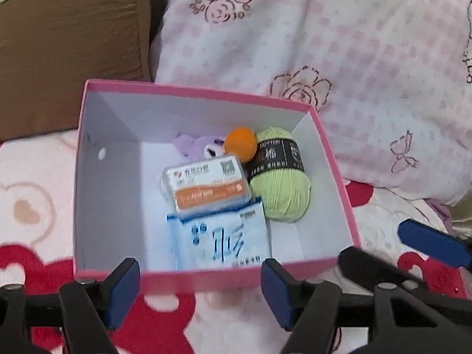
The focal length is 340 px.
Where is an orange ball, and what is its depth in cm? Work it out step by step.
Position in the image: (240, 141)
Endpoints: (228, 134), (255, 152)
Span in pixels = sqrt((255 - 228)**2 + (152 - 134)**2) = 32 px
Real span ~ 4.0 cm
Distance = focal length * real span / span in pixels = 340 * 4.0 / 32 = 42.5 cm
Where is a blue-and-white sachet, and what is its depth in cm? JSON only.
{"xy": [220, 242], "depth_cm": 36.4}
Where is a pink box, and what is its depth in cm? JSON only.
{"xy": [332, 161], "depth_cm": 37.5}
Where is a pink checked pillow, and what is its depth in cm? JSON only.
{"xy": [327, 22], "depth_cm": 36.2}
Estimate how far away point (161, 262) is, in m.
0.37
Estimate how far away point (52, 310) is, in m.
0.09
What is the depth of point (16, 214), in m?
0.35
